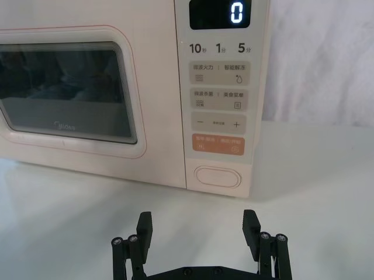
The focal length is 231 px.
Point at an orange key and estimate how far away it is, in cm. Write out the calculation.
Pixel: (218, 143)
Edge pixels: (192, 142), (244, 146)
Size in pixels = √((244 − 192)² + (146 − 142)²) = 52 px
Real size ≈ 5.8 cm
Depth = focal length × real size / size in pixels = 231 × 5.8 / 52 = 25.8 cm
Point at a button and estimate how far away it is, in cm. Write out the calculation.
Pixel: (217, 177)
Edge pixels: (194, 174), (241, 179)
Size in pixels = √((241 − 194)² + (179 − 174)²) = 47 px
Real size ≈ 5.7 cm
Depth = focal length × real size / size in pixels = 231 × 5.7 / 47 = 28.0 cm
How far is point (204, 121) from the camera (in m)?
0.248
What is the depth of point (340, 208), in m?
0.281
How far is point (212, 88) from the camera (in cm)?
22.8
